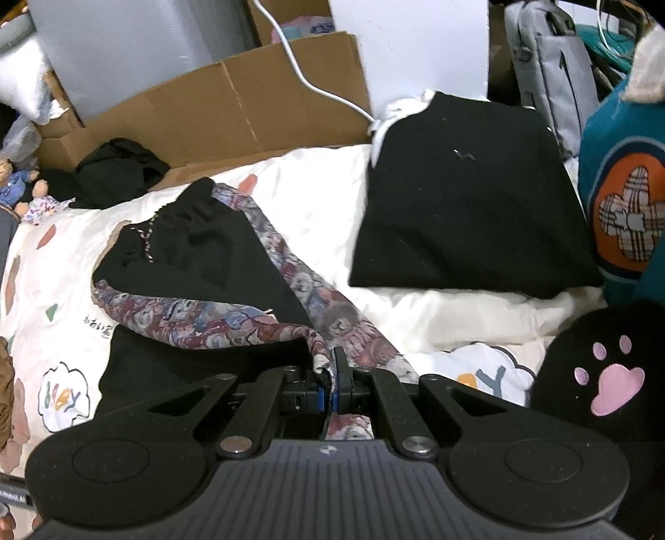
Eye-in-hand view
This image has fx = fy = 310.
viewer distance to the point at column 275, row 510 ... 1.5 inches
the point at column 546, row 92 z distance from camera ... 13.2 inches
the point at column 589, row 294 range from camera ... 9.9 inches
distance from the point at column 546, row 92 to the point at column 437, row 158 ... 10.9 inches
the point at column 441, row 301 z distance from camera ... 11.4 inches
